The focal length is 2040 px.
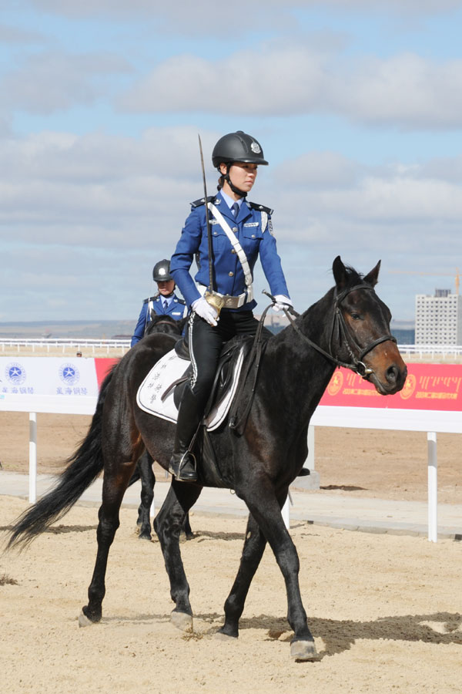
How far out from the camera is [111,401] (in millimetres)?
14656

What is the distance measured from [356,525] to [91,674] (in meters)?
10.2

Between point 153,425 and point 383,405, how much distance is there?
16.4 m

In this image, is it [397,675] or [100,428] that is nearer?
[397,675]

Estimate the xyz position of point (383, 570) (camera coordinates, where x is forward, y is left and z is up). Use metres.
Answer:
(16.77, -1.25, -1.84)

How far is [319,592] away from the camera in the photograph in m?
15.2

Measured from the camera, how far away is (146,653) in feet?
37.1

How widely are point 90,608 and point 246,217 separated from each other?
2802 millimetres

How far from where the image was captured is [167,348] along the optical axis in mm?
14602

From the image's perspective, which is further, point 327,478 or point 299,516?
point 327,478

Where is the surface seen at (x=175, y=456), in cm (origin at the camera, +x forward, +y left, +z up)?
(1258, 34, -68)

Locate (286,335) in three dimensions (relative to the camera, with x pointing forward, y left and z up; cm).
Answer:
(1190, -33, 7)

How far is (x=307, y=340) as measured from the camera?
11578mm

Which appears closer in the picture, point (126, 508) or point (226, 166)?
point (226, 166)

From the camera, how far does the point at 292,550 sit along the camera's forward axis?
11125 millimetres

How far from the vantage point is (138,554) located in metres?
18.2

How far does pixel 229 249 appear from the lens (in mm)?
12383

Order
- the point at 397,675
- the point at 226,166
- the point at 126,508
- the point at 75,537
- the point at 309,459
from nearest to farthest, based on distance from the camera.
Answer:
the point at 397,675, the point at 226,166, the point at 75,537, the point at 126,508, the point at 309,459

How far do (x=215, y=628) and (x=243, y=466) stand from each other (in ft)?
5.50

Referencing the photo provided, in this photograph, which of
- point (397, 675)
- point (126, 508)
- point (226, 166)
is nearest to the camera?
point (397, 675)

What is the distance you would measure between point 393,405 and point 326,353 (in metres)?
19.6

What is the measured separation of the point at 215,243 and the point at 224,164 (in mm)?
525

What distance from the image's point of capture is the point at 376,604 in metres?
14.5
